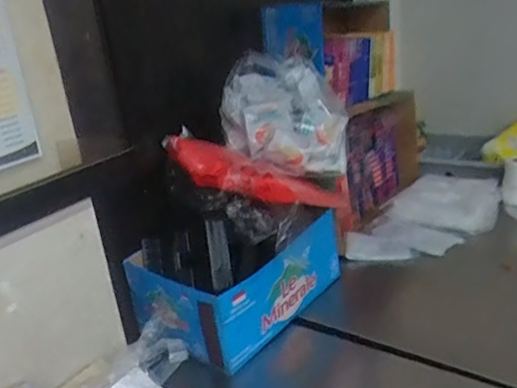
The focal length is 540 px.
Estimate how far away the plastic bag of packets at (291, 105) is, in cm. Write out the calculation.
Edges: (219, 113), (347, 113)
Actual span: about 26.1 cm
Span in pixels = 347 - 219 = 128 px
Distance from the camera = focal length * actual span / span in pixels = 540 * 26.1 / 128 = 110.1 cm
